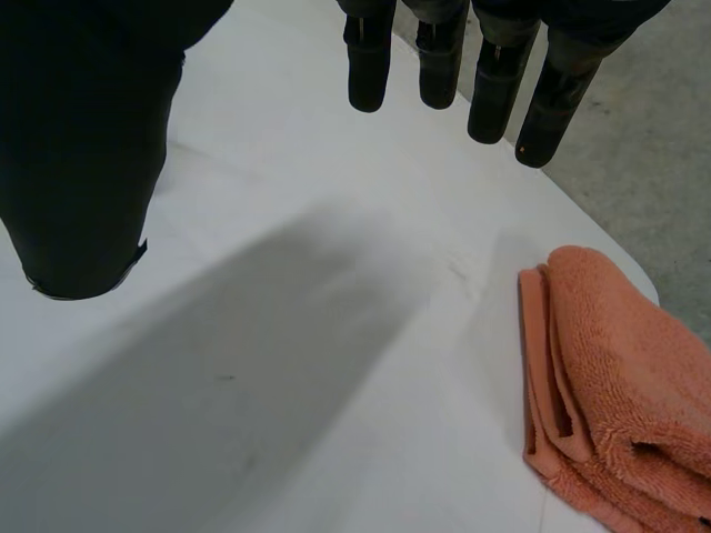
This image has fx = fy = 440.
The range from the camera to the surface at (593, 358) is 0.26 m.
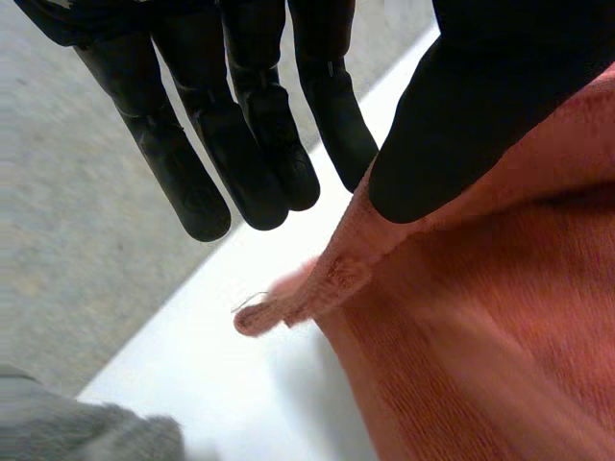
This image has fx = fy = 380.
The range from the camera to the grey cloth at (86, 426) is 0.19 m.
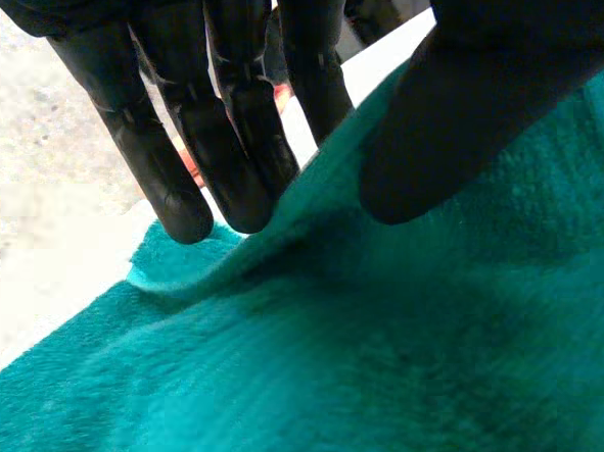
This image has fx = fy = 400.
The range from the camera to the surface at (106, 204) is 0.82 m.
